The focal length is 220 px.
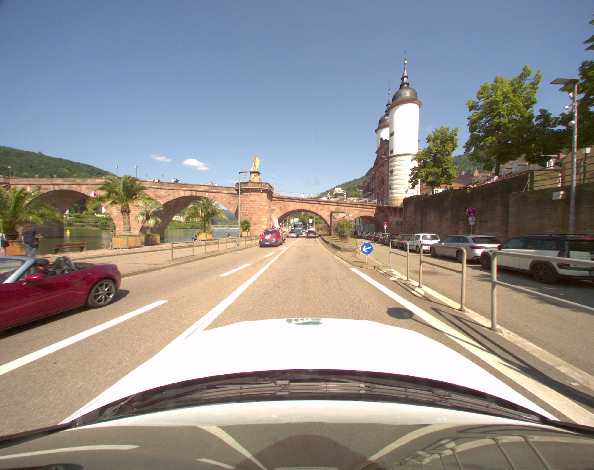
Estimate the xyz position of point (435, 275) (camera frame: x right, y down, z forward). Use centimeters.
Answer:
(473, 147, 783)

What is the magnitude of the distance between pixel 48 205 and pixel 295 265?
15.7m

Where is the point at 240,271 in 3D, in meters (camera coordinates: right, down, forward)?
(-2.43, 1.51, 8.98)

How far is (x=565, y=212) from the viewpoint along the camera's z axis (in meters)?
8.98

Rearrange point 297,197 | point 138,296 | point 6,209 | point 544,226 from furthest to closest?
point 297,197 > point 6,209 > point 544,226 > point 138,296

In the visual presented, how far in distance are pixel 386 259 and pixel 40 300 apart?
13035 millimetres

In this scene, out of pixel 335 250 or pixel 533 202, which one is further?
pixel 335 250

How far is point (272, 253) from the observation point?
16095 millimetres

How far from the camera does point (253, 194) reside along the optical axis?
126 feet

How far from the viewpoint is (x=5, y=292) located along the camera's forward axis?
3.37m

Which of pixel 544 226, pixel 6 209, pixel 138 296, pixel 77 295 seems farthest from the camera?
pixel 6 209

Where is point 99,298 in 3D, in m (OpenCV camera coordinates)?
(-4.29, 1.35, 4.72)

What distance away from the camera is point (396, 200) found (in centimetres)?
3925

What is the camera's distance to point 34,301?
146 inches

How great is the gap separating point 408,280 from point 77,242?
71.2 feet

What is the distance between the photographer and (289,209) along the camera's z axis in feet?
142

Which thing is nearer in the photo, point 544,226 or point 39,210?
point 544,226

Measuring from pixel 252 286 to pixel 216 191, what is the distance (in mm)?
41546

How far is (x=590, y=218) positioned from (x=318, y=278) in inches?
402

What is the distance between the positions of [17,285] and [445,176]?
99.6 feet

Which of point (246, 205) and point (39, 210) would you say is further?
point (246, 205)

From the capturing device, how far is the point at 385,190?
4237 cm

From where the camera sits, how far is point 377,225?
47.4m
